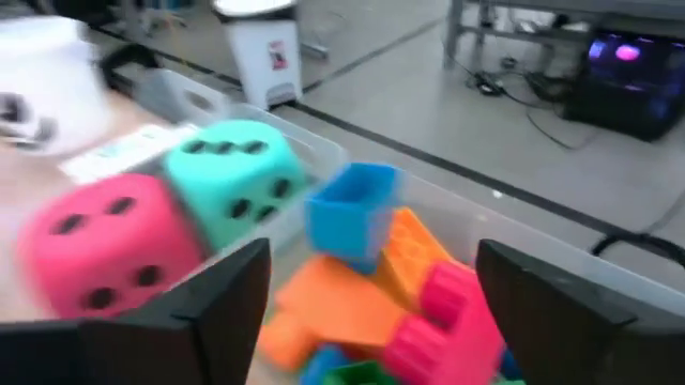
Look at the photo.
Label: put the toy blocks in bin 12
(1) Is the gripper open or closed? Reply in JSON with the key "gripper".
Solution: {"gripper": "open"}
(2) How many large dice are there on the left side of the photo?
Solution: Two
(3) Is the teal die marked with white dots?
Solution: No, the dots on the teal die are black.
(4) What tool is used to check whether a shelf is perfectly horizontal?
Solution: A spirit level
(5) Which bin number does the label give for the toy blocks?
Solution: The label says the toy blocks go in bin 12.
(6) what in-plane offset gets the end effector aligned with the bricks at (396,289) in the wrist cam view
(Unit: mm)
Solution: 16 mm right, then 49 mm down
